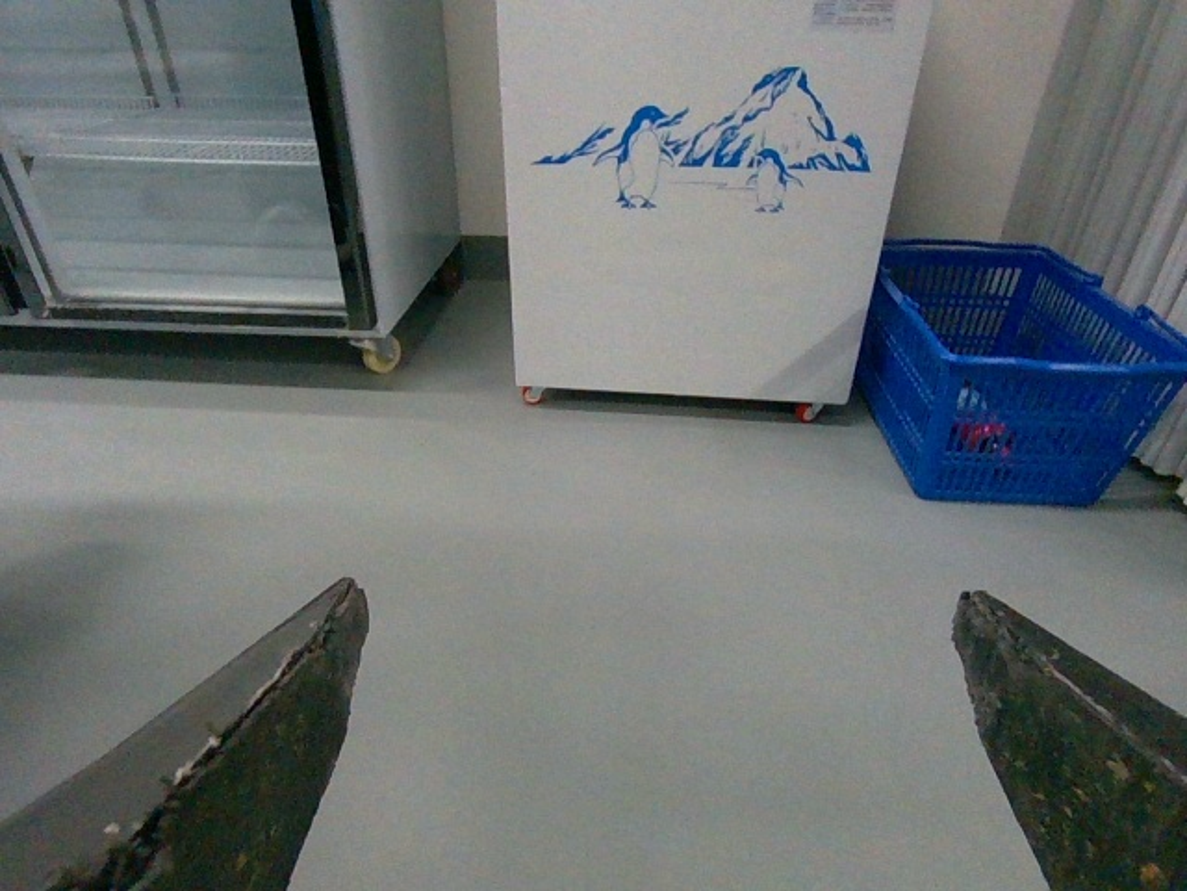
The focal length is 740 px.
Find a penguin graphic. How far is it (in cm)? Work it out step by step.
Location: (640, 149)
Edges: (617, 197), (660, 109)
Size in pixels = sqrt((660 - 617)**2 + (197 - 109)**2) = 98 px
True size ~ 12.0 cm
Distance = focal length * true size / size in pixels = 740 * 12.0 / 98 = 90.6 cm
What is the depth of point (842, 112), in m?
0.902
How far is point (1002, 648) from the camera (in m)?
0.089
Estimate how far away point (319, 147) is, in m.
0.949
